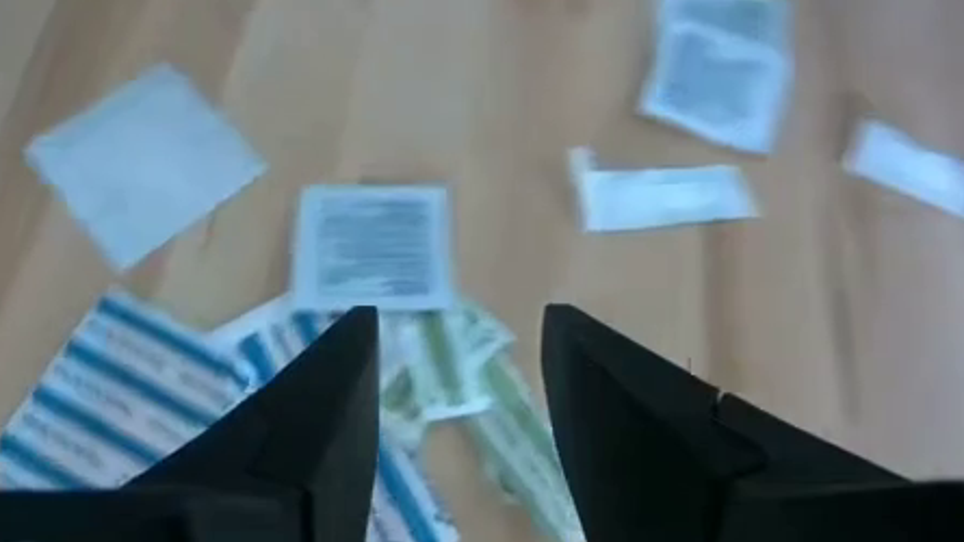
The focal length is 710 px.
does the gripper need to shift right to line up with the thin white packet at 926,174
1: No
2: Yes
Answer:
2: Yes
